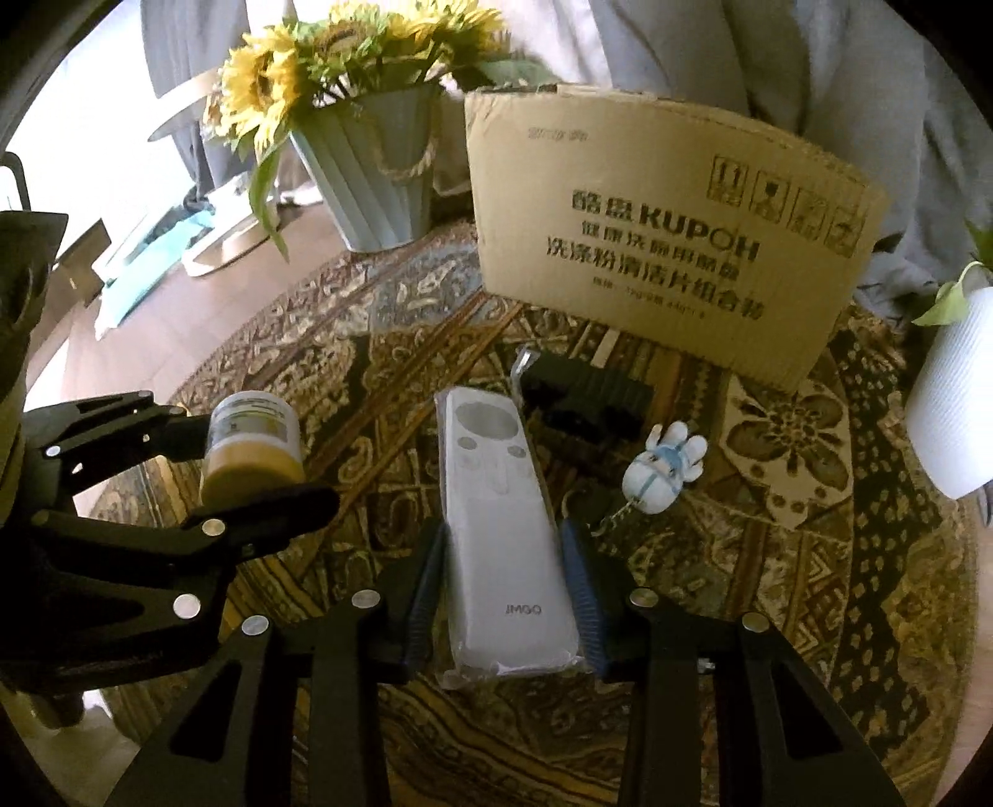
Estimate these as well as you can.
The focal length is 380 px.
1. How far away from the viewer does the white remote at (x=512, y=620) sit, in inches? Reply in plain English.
From where the picture was taken, the white remote at (x=512, y=620) is about 3.4 in away.
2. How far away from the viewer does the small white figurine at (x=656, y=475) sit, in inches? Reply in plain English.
From where the picture was taken, the small white figurine at (x=656, y=475) is about 5.8 in away.
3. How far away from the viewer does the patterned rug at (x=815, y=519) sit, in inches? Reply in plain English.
From where the picture was taken, the patterned rug at (x=815, y=519) is about 5.8 in away.
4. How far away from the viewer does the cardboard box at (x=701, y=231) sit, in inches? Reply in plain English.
From where the picture was taken, the cardboard box at (x=701, y=231) is about 6.0 in away.
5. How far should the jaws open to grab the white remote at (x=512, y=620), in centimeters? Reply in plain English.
The width of the white remote at (x=512, y=620) is 3.1 cm.
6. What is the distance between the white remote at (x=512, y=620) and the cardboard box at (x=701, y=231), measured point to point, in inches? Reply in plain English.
From the white remote at (x=512, y=620) to the cardboard box at (x=701, y=231) it is 7.3 in.
